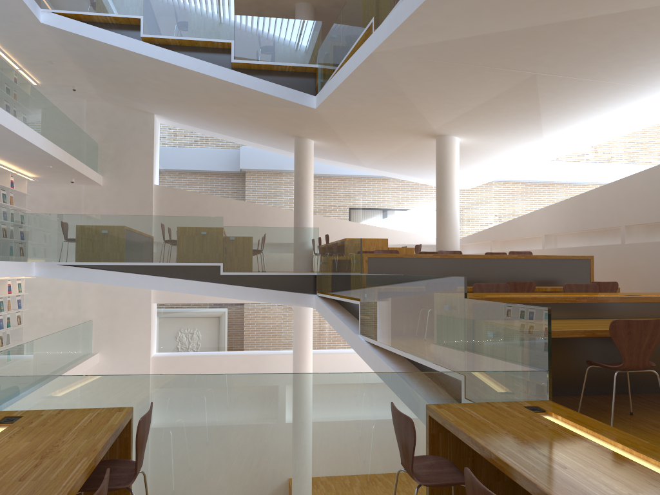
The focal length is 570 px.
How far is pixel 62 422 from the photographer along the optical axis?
283 cm

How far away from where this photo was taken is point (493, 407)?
3193mm

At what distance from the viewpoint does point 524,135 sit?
9.81 metres

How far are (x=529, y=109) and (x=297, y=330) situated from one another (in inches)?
257

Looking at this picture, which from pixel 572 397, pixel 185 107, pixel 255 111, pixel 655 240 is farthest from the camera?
pixel 185 107

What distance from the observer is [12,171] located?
11005 millimetres

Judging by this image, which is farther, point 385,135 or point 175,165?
point 175,165

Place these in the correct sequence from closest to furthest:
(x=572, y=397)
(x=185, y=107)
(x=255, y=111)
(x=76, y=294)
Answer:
1. (x=572, y=397)
2. (x=255, y=111)
3. (x=185, y=107)
4. (x=76, y=294)

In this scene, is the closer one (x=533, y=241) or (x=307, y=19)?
(x=533, y=241)

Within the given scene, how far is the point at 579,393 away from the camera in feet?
14.9

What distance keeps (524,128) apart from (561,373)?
5.84 metres

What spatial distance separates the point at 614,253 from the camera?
27.8 ft

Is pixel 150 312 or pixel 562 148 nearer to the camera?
pixel 562 148

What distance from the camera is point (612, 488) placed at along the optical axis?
6.58ft

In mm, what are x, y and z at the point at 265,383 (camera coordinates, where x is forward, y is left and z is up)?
(3257, 369, -777)

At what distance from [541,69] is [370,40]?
6.81 feet

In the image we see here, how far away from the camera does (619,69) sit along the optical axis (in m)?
6.61

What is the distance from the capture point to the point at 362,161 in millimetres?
13845

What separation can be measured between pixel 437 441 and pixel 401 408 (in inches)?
10.3

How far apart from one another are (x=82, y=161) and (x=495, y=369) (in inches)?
421

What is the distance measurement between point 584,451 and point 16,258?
8460 millimetres

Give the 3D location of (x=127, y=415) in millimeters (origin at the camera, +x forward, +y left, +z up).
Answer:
(2986, 1059, -877)

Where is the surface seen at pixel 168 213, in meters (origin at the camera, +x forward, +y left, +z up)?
(13.71, 3.87, 0.83)
